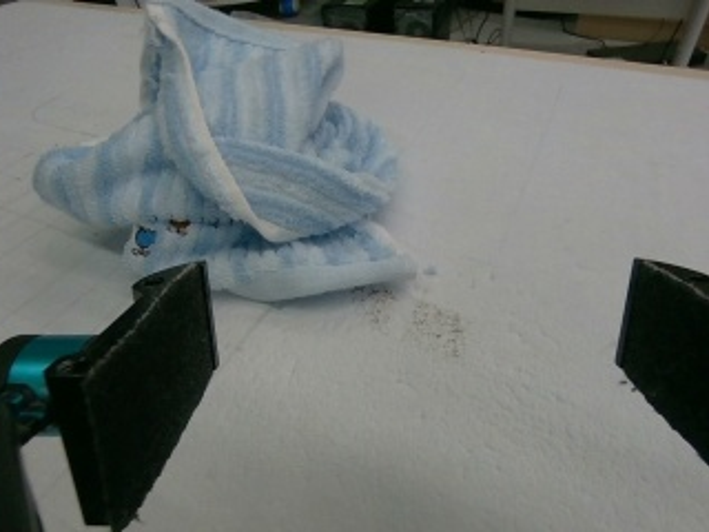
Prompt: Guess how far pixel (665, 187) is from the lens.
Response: Around 241mm.

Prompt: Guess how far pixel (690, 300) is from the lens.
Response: Around 77mm.

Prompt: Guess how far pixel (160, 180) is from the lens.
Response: Around 195mm.

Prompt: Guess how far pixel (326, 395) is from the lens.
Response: Around 164mm.

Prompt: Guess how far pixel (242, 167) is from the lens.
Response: Around 181mm.

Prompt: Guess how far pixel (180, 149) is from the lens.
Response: Around 182mm.

